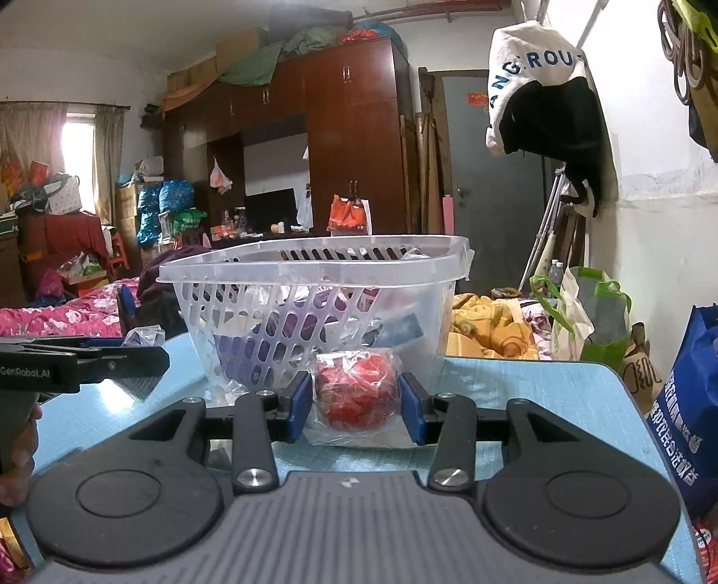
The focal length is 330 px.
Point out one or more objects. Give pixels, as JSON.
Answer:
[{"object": "blue bag", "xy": [687, 404]}]

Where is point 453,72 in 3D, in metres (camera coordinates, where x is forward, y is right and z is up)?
(2.322, 0.847, 1.962)

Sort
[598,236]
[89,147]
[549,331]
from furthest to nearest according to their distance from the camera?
[89,147]
[598,236]
[549,331]

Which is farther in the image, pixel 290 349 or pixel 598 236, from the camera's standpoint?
pixel 598 236

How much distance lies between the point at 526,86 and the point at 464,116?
153.1 centimetres

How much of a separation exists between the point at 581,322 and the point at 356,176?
214.2 centimetres

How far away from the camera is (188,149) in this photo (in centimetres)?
298.2

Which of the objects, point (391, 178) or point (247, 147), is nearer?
point (391, 178)

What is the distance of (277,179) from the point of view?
318.4 centimetres

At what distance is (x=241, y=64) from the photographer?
2475 millimetres

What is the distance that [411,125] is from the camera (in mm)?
2463

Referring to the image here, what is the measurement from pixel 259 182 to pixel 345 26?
6.008 feet

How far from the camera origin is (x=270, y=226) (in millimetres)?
3051

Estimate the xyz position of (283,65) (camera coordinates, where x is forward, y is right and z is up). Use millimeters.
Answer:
(2369, -628, 2049)

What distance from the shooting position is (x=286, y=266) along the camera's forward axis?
221 mm

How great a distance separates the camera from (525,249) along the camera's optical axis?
2.399 m

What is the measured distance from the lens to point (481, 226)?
98.05 inches

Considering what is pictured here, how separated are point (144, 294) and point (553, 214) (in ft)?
6.839
